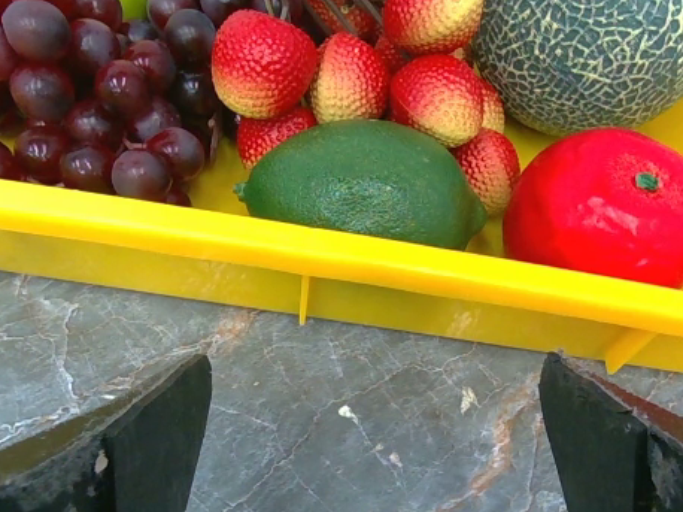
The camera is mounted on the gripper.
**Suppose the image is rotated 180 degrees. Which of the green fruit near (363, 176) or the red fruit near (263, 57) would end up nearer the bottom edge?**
The red fruit

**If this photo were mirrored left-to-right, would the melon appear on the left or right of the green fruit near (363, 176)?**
Left

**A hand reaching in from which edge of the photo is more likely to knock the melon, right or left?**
Right

